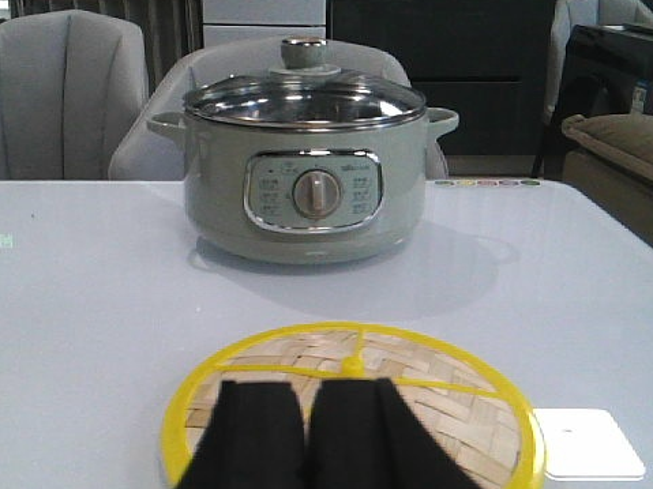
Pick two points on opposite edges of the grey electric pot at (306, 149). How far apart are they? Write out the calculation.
Real size: about 20.6 cm
Edges: (238, 254), (340, 69)
Size in the image = sqrt((340 - 238)^2 + (254 - 69)^2) = 211 px
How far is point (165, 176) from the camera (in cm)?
96.1
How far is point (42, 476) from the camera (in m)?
0.376
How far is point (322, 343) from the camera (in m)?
0.447
